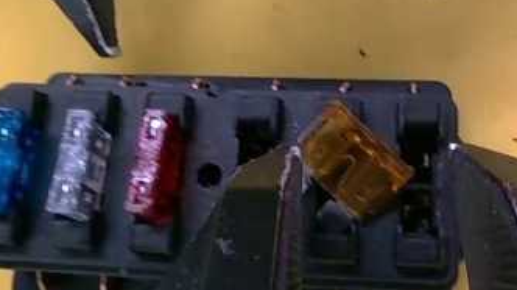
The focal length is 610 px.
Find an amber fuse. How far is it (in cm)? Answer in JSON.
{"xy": [354, 159], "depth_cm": 11.1}
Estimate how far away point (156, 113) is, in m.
0.114
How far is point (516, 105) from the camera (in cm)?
14.0
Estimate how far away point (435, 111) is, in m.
0.115
